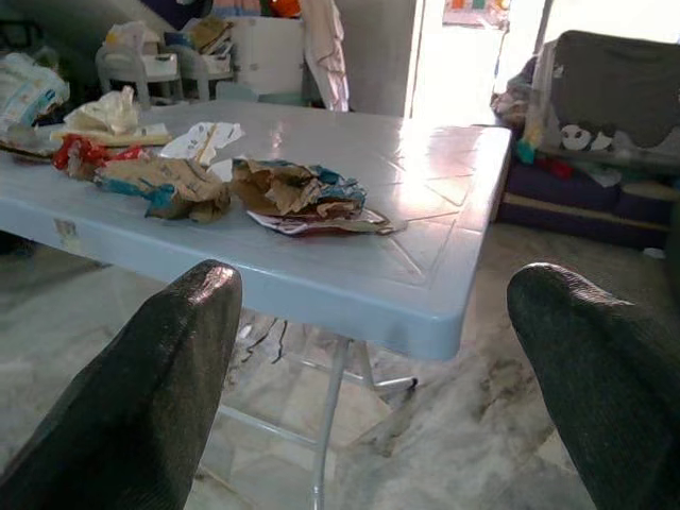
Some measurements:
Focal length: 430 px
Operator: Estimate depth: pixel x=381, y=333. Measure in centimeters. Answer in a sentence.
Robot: The distance between the camera and pixel x=381, y=333 comes out to 29.4 centimetres.
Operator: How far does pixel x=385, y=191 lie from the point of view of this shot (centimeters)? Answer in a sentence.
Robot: From the viewpoint of this photo, pixel x=385, y=191 is 51.3 centimetres away.
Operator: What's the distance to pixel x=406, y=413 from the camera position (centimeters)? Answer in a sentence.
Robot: Looking through the camera, pixel x=406, y=413 is about 111.5 centimetres away.
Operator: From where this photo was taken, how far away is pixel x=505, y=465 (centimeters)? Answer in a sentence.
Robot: The range from the camera to pixel x=505, y=465 is 99.7 centimetres.
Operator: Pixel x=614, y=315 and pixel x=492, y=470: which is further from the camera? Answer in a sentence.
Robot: Given pixel x=614, y=315 and pixel x=492, y=470, the farther one from the lens is pixel x=492, y=470.
